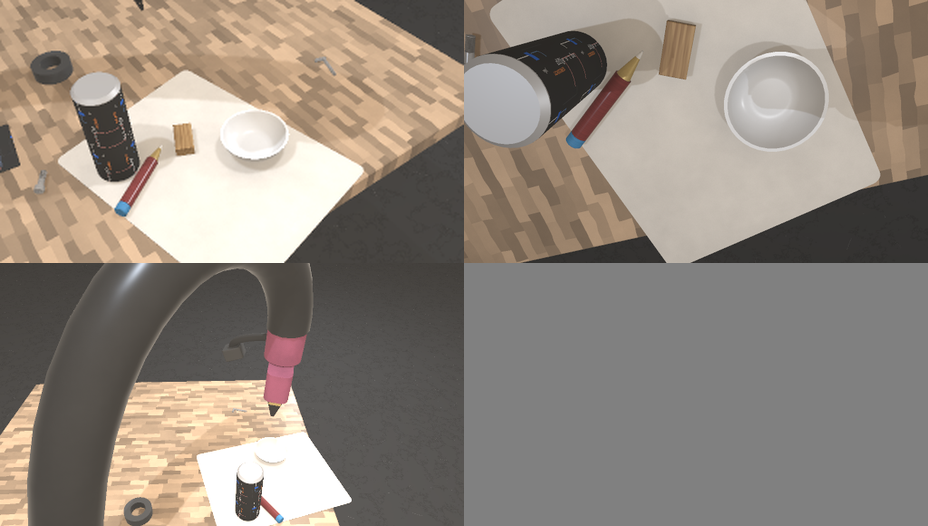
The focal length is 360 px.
what is distance of the bowl at column 776, row 101 to the camera
(in cm)
=> ~32.2 centimetres
The can at column 528, row 86 — depth? (in cm)
=> ~18.7 centimetres
How far is the bolt at column 468, row 49 from the surface at column 745, row 252? (in cm)
=> ~105.6 centimetres
Find the depth of the surface at column 639, row 221. (in cm)
=> ~37.4 centimetres
